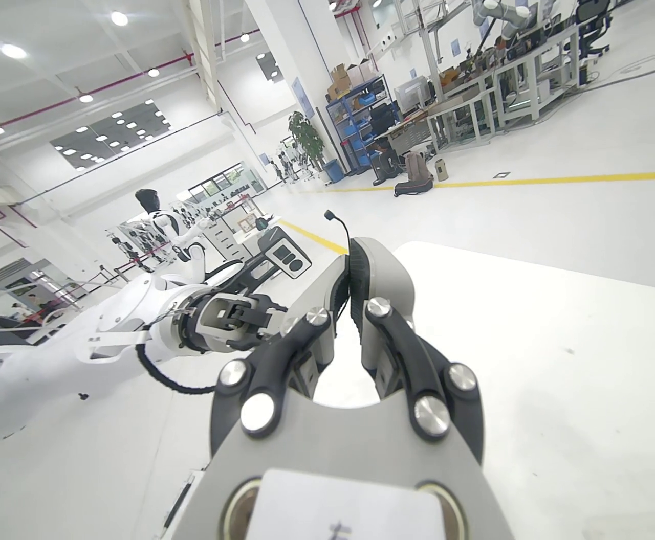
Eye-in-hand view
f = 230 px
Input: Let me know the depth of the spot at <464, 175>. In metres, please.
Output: Looks like 2.716 metres.
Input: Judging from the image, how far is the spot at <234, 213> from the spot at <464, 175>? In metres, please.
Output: 3.100 metres
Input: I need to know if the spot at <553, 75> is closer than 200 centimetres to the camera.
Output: no
